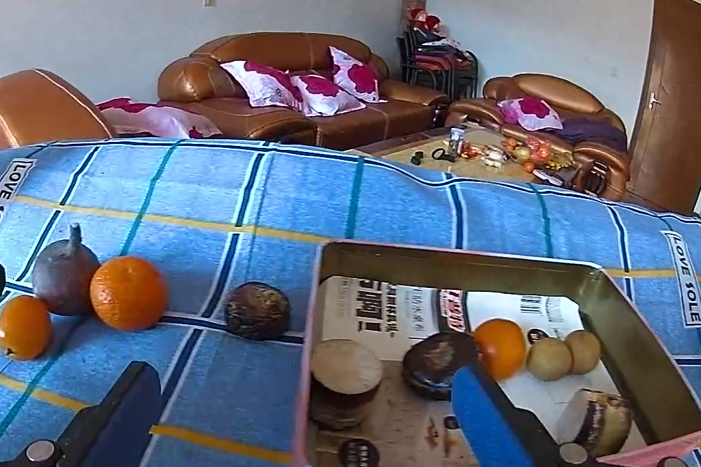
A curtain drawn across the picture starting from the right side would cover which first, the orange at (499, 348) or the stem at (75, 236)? the orange
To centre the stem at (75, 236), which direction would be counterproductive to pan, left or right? right
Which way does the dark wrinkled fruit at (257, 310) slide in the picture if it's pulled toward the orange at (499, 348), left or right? right
